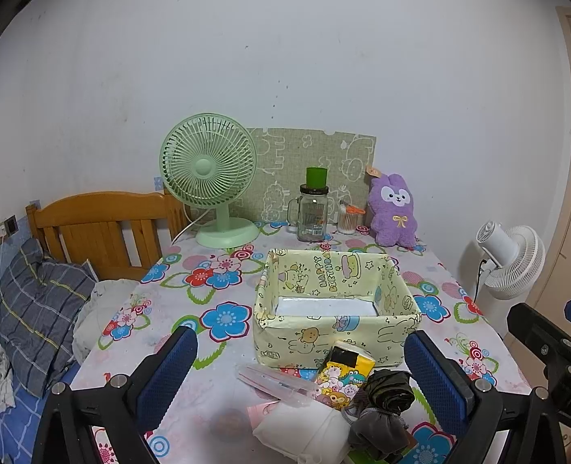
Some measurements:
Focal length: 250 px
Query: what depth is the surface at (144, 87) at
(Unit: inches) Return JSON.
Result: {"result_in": 23.8}
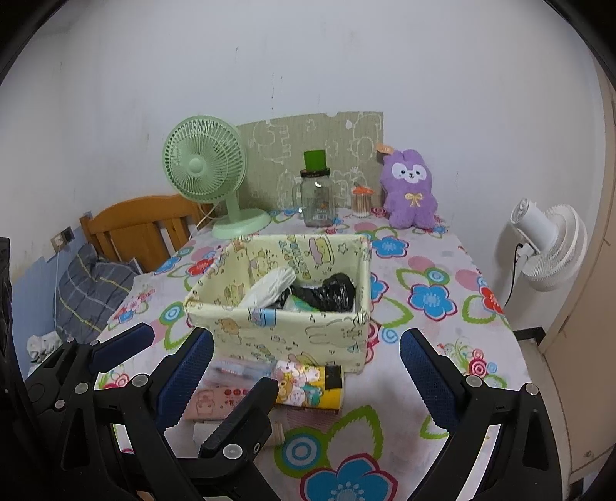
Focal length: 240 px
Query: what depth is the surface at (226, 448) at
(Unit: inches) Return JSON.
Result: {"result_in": 2.4}
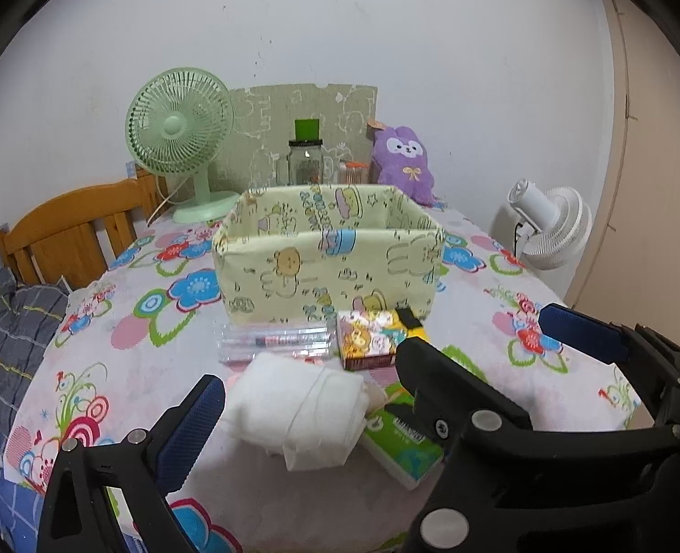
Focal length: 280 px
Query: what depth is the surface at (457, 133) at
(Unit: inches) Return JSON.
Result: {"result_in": 26.6}
